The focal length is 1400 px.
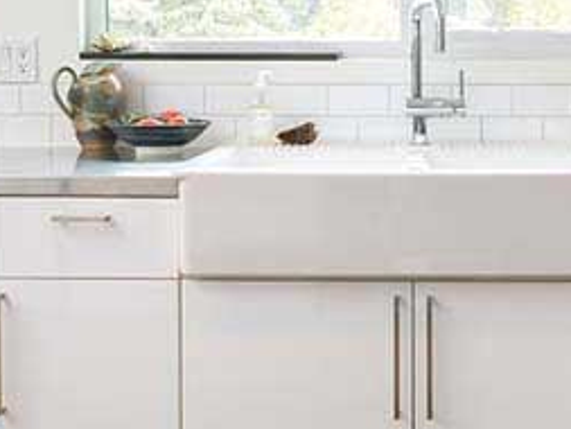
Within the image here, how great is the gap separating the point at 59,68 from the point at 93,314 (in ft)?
2.87

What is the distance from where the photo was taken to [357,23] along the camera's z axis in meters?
3.45

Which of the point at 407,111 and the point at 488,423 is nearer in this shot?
the point at 488,423

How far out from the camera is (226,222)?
8.71 feet

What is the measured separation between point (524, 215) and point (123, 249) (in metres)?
0.77

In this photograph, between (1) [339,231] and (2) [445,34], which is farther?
(2) [445,34]

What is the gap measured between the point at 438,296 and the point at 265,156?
0.67 metres

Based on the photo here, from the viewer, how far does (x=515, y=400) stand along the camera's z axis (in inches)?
105

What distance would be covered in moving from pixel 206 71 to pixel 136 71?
165 mm

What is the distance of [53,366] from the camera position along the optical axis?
9.11 feet

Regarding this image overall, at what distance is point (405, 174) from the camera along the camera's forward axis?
8.49ft

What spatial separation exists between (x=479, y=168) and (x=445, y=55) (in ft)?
1.36

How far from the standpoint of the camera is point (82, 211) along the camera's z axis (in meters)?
2.74

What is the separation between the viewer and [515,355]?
2655mm

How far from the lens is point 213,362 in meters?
2.73

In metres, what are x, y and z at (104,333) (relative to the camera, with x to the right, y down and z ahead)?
(-0.34, 0.23, 2.76)

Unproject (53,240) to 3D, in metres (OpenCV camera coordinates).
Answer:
(-0.44, 0.05, 2.76)

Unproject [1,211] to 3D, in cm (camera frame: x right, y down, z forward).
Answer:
(-54, -1, 277)

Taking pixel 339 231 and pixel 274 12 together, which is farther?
pixel 274 12

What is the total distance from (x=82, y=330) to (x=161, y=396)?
197 millimetres

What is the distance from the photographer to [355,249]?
2.63 m
